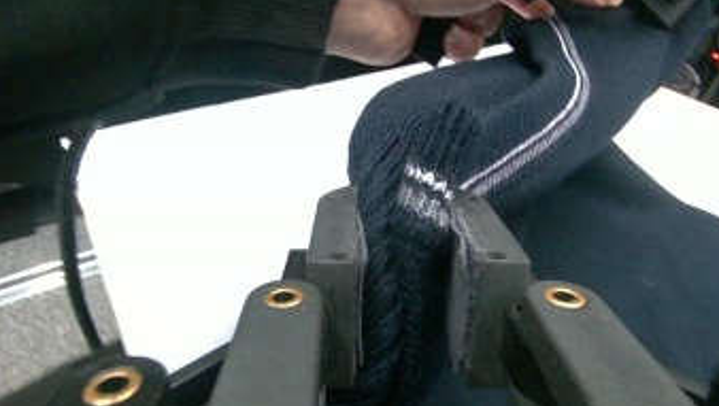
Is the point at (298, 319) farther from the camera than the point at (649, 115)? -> No
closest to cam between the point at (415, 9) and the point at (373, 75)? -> The point at (415, 9)
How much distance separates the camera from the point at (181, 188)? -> 30.5 centimetres
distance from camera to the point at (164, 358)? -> 20.9 centimetres
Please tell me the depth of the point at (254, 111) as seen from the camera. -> 39.1 centimetres
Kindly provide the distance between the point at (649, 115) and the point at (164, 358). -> 44.3 centimetres
